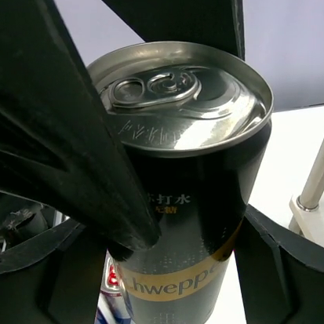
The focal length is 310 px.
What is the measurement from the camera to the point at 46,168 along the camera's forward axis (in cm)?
6.4

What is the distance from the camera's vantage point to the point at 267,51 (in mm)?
629

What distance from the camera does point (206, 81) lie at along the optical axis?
0.290 feet

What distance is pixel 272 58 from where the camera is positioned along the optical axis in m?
0.64

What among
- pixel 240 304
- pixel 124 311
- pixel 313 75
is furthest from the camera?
pixel 313 75

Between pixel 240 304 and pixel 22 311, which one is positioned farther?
pixel 240 304

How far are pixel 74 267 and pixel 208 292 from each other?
2.46 inches

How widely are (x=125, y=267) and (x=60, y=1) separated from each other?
0.53 metres

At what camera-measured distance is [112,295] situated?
0.29 meters

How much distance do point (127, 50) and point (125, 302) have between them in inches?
4.78

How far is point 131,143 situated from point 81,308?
66 mm

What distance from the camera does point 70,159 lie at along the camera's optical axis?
0.06 m

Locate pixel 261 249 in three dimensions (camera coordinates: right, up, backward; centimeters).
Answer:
(3.1, -2.7, -9.5)

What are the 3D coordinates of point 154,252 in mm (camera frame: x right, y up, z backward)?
(-2, -29, -99)

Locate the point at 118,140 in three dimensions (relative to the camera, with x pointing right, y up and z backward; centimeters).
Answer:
(-0.9, 0.4, -6.4)

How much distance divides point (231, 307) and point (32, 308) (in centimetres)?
38.2

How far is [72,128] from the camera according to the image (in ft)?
0.17

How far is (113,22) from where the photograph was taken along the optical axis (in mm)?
552

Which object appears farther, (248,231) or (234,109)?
(248,231)

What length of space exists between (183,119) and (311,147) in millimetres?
594

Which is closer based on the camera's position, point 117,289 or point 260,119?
point 260,119

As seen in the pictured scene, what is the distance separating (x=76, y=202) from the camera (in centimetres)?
7.3

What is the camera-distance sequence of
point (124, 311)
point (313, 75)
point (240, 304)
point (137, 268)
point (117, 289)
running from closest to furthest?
1. point (137, 268)
2. point (117, 289)
3. point (124, 311)
4. point (240, 304)
5. point (313, 75)
